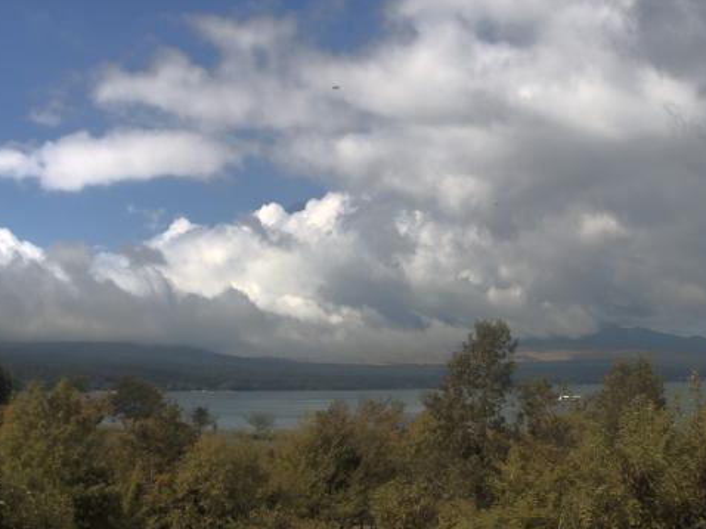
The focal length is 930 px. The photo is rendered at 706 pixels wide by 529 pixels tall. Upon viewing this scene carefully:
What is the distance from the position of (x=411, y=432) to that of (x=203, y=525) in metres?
25.6

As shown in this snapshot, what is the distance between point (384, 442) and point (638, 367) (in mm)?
15167

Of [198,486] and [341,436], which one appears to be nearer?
[198,486]

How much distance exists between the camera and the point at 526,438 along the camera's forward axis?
33316 millimetres

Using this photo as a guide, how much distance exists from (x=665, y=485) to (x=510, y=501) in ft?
22.7

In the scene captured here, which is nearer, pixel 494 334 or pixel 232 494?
pixel 232 494

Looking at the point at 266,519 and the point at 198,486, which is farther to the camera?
the point at 198,486

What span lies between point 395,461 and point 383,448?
157 centimetres

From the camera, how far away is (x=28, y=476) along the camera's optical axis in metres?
17.1

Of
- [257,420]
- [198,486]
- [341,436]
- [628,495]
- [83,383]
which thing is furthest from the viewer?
[257,420]

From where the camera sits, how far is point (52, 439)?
23.8 meters

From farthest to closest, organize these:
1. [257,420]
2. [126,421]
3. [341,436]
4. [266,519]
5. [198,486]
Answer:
[257,420] → [126,421] → [341,436] → [198,486] → [266,519]

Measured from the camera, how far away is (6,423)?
102 feet

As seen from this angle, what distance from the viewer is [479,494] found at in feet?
104

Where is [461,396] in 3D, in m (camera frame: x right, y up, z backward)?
(4.02, -4.91, -34.76)

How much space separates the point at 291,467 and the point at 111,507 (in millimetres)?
10811

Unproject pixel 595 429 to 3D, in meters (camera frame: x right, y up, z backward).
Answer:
(3.87, -2.63, -15.01)

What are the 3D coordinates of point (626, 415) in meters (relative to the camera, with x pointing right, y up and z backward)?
(3.80, -2.10, -13.08)

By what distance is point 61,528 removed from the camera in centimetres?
1324

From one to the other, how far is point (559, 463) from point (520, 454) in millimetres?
5623

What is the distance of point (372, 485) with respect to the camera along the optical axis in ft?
106

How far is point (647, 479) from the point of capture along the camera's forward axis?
12.0 m

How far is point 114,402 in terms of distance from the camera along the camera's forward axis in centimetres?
6233
